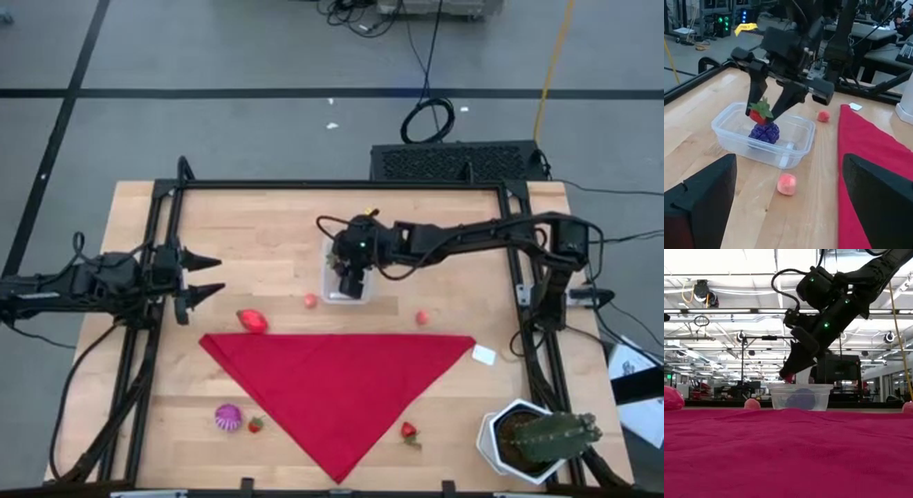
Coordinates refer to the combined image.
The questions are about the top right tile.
Sideways adjustment for the tupperware at (763, 135), in inches? Roughly is fine.

left by 1 inch

What's the along-axis gap between the gripper tips and the tupperware at (763, 135), in inches? Roughly is fine.

approximately 11 inches

